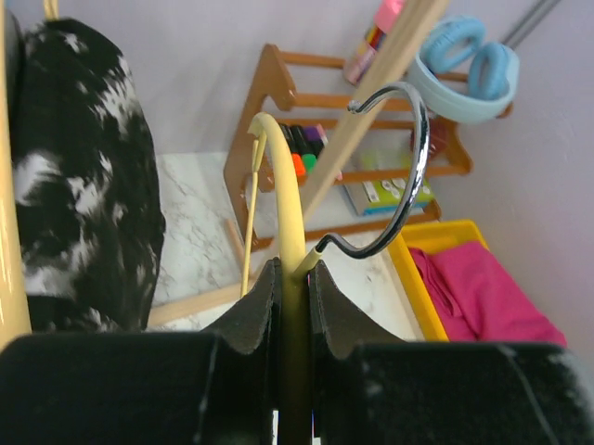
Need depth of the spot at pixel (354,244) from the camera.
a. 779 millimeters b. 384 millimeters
a
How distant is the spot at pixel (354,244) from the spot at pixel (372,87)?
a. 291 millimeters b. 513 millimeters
b
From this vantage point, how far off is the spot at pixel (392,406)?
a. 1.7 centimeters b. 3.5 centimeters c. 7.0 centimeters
b
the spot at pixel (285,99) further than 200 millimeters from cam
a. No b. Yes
b
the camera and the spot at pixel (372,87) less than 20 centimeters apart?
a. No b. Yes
a
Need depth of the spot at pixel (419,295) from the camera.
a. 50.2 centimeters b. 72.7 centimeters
b
